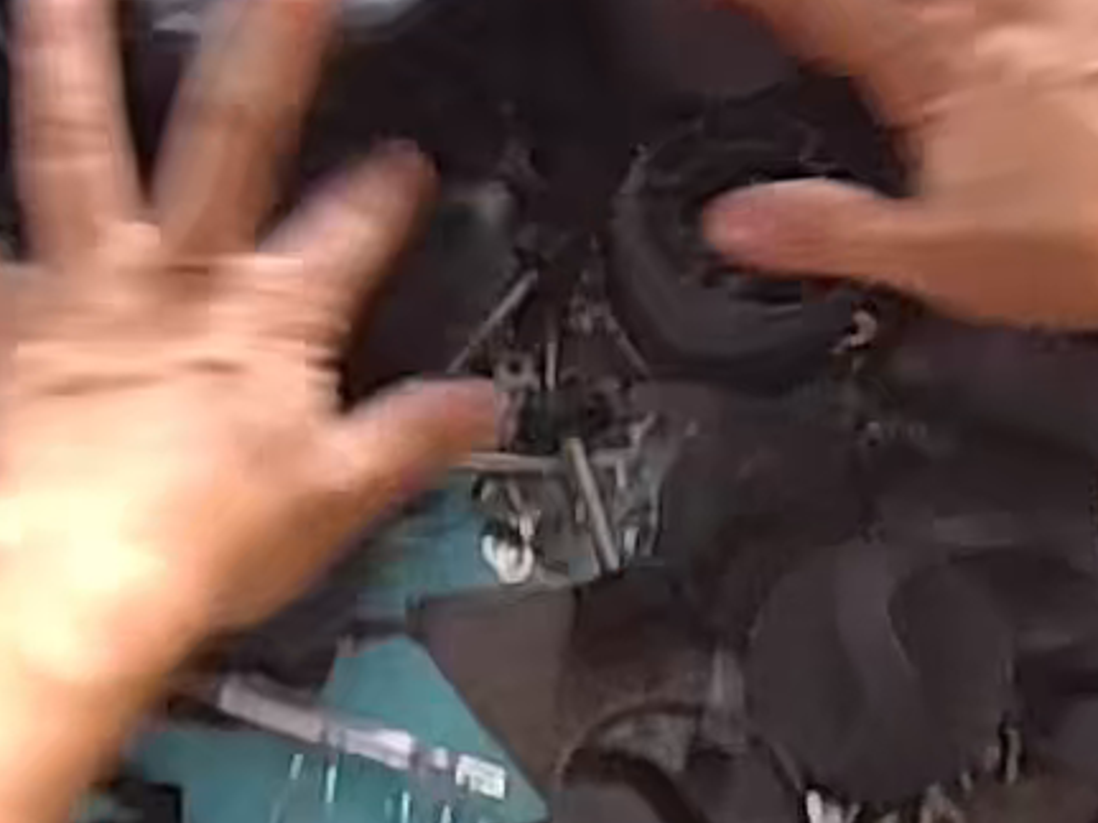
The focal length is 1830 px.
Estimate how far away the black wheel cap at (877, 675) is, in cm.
41.0
